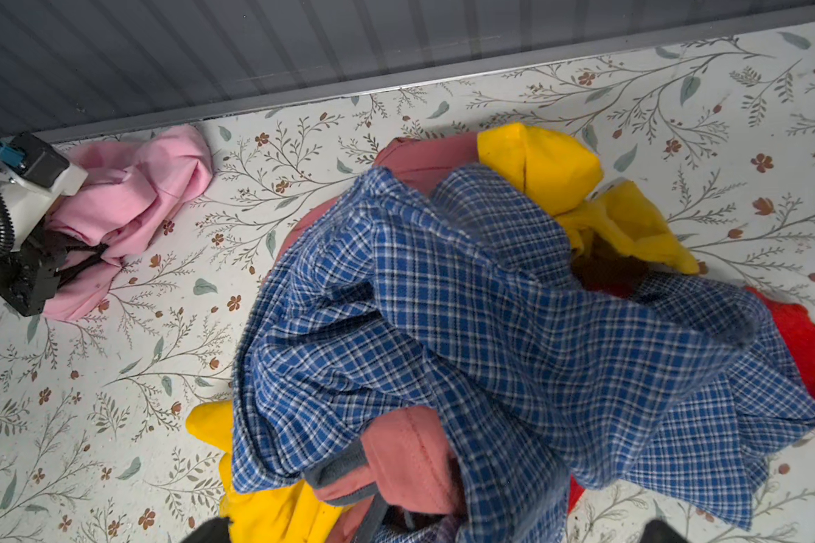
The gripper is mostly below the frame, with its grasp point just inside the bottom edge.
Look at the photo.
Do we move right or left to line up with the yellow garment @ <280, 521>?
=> Left.
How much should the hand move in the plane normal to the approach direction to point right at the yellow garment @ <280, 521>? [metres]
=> Left 0.086 metres; down 0.122 metres.
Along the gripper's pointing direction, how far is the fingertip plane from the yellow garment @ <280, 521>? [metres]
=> 0.098 metres.
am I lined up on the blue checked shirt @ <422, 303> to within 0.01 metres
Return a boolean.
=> False
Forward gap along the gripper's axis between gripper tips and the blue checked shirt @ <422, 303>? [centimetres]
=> 6.9 centimetres.
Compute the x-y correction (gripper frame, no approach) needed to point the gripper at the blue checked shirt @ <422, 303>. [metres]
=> Left 0.002 metres; up 0.023 metres.
